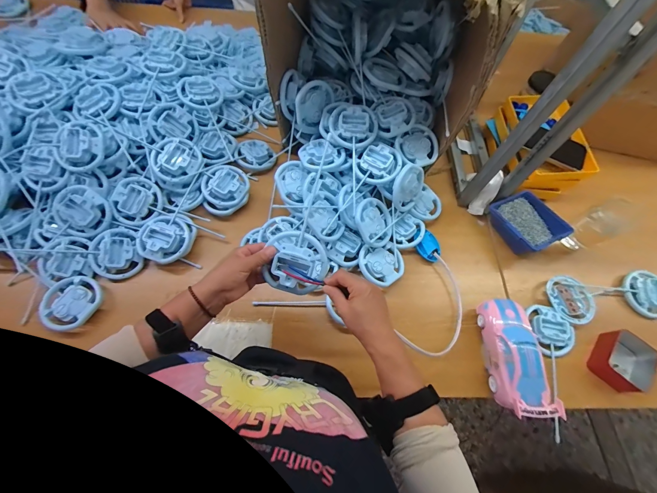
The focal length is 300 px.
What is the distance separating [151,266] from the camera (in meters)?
0.652

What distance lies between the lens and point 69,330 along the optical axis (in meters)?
0.572

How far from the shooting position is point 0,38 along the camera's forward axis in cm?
74.7

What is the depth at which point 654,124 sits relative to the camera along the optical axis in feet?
2.346

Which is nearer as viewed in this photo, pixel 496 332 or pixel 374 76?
pixel 496 332

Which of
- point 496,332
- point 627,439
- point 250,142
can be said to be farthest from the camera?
point 627,439

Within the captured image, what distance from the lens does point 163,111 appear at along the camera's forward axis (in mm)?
705

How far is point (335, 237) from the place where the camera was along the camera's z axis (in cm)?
62.5

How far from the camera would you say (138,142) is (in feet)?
2.240

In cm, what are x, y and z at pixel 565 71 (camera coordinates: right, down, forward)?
(34.3, -25.3, 43.2)

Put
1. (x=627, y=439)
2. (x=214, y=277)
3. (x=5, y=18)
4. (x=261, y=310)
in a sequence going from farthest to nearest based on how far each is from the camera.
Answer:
(x=627, y=439)
(x=5, y=18)
(x=261, y=310)
(x=214, y=277)

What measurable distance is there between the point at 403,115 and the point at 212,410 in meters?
0.636

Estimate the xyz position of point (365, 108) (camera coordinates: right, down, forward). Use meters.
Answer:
(0.081, -0.301, 0.651)

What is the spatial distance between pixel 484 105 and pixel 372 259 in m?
0.786

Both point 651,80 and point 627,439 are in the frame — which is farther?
point 627,439

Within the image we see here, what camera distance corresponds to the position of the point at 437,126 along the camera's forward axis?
72.7 cm

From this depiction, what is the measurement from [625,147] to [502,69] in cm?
41.9

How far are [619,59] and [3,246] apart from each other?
113.7 cm

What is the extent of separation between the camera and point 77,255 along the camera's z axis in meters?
0.615

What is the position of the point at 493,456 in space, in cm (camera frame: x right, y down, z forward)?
(61.8, 78.2, 111.7)

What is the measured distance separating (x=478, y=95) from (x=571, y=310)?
467 mm

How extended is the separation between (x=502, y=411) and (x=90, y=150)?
5.058 ft

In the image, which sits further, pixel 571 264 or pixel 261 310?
pixel 571 264
